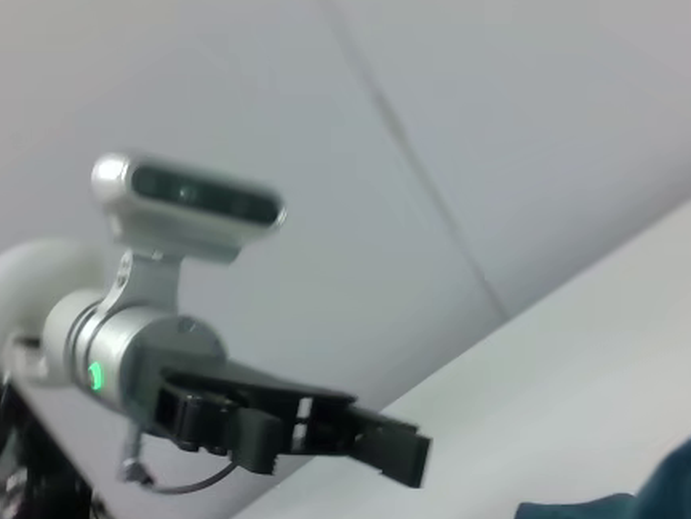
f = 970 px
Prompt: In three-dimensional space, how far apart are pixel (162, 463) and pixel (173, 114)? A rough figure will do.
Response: 12 inches

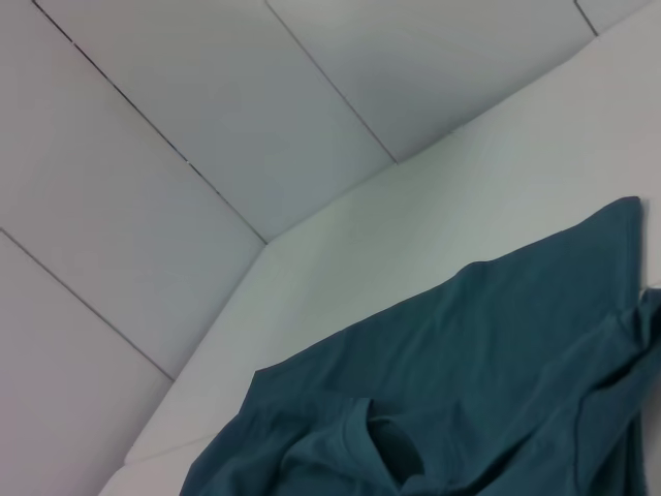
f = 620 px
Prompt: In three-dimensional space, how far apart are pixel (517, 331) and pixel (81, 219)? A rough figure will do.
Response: 33 inches

